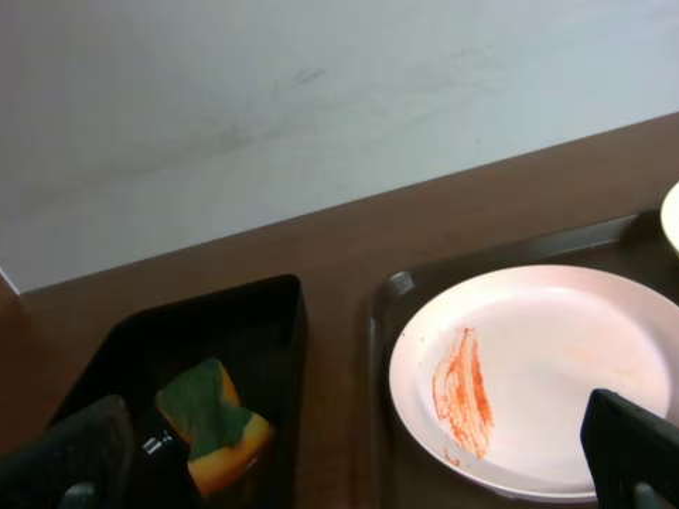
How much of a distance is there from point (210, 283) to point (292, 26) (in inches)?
12.13

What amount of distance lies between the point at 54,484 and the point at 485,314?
31.4 centimetres

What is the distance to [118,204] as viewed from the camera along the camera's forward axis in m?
0.635

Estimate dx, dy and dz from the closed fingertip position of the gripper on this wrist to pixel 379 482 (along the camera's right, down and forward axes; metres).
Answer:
(0.020, 0.097, 0.166)

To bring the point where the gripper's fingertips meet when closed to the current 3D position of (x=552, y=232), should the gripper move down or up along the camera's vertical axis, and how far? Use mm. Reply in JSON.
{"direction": "up", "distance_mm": 54}

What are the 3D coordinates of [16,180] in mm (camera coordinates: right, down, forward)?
(-425, -98, 620)

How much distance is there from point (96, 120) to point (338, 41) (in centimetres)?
31.4

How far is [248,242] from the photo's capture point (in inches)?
23.63

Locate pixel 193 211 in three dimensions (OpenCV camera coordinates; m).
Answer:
(-0.200, -0.059, 0.639)

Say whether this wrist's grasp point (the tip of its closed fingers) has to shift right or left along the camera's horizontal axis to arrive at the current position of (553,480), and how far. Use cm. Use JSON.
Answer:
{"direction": "right", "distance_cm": 10.7}

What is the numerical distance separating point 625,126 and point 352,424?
1.701ft

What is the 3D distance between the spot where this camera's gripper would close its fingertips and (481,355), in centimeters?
24.2

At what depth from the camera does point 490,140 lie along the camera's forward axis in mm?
582

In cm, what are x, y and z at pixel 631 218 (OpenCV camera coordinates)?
(25.5, -3.2, 38.7)

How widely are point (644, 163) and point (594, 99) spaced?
127 mm

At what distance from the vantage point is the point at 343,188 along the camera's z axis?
24.37 inches

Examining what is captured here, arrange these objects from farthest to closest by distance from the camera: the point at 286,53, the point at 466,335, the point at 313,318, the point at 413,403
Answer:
the point at 286,53, the point at 313,318, the point at 466,335, the point at 413,403

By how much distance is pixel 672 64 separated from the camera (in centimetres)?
53.2

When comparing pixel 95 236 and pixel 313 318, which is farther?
pixel 95 236

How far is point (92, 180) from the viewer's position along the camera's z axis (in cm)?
61.8

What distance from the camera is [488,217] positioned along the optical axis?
47.5 cm

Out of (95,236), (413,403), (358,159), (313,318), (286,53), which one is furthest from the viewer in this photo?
(95,236)

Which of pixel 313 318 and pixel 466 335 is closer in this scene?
pixel 466 335

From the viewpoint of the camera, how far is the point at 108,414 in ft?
0.295

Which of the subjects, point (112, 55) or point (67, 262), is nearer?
point (112, 55)

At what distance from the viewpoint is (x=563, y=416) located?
0.846ft

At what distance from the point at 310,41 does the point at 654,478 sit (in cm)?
54.5
